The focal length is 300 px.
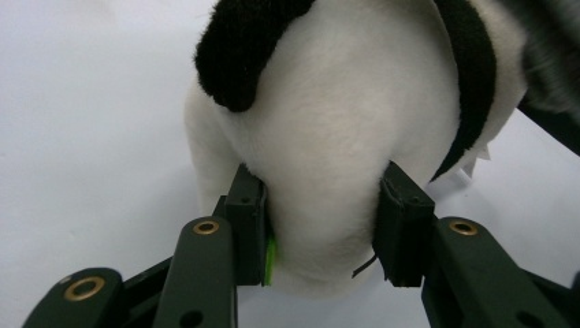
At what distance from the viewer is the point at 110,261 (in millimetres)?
141

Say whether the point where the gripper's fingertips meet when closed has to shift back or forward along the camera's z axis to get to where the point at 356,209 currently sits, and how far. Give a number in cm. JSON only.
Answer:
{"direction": "back", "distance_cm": 2.7}

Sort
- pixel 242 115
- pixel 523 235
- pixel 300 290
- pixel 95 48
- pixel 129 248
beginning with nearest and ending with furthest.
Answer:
1. pixel 242 115
2. pixel 300 290
3. pixel 129 248
4. pixel 95 48
5. pixel 523 235

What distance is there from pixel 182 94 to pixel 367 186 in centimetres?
18.2

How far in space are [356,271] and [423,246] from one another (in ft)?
0.13

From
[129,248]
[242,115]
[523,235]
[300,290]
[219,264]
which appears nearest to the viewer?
[219,264]

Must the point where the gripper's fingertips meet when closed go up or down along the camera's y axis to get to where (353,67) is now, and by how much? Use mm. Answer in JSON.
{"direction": "up", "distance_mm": 40}

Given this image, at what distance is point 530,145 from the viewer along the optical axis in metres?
0.38

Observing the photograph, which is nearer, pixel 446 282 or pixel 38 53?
pixel 446 282

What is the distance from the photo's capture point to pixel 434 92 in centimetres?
11.7

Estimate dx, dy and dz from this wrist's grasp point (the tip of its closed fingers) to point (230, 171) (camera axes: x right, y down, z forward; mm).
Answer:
(-33, -5, 1)

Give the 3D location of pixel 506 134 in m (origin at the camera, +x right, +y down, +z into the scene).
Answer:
(0.275, -0.038, 0.374)

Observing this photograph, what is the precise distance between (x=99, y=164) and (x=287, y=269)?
130 millimetres

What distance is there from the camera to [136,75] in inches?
8.62

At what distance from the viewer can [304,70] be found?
97mm

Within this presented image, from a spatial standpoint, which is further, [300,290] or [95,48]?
[95,48]

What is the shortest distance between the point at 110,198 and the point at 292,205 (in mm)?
121

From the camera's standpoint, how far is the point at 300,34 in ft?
0.32

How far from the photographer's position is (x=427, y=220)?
0.241 ft

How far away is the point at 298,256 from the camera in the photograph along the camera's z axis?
9.7 cm

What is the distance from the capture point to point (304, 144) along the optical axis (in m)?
0.08

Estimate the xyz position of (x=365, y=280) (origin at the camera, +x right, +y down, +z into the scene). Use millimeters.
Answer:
(46, 70, 179)

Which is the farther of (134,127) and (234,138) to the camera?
(134,127)

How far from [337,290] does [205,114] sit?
87 millimetres

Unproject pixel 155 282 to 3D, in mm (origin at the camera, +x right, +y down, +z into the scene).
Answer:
(-30, 26, 66)

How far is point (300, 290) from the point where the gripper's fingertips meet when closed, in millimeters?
43

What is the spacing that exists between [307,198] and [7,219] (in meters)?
0.15
